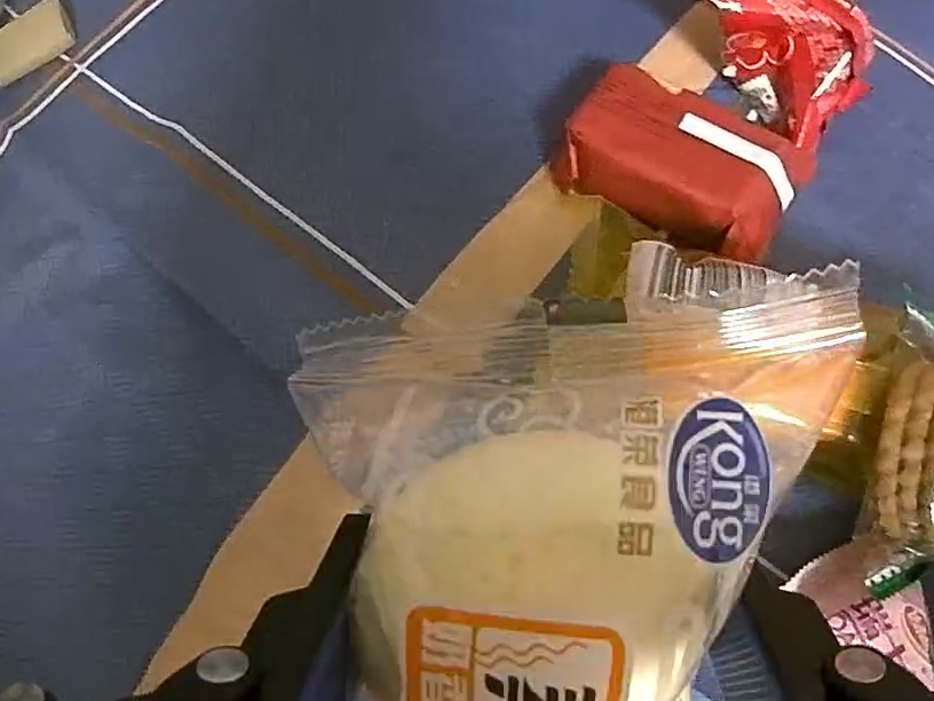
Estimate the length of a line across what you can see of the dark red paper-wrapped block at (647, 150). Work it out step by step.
Real size ≈ 7.3 cm
Edges: (572, 114), (781, 214)
Size in the image = sqrt((781 - 572)^2 + (214 - 114)^2) = 232 px
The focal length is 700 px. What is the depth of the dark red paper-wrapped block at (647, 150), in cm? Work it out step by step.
Distance = focal length * real size / size in the image = 700 * 7.3 / 232 = 22.0 cm
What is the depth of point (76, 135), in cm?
22.5
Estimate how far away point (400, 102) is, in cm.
23.6
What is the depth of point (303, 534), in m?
0.184
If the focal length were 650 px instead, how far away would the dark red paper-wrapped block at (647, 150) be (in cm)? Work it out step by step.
Distance = focal length * real size / size in the image = 650 * 7.3 / 232 = 20.5 cm
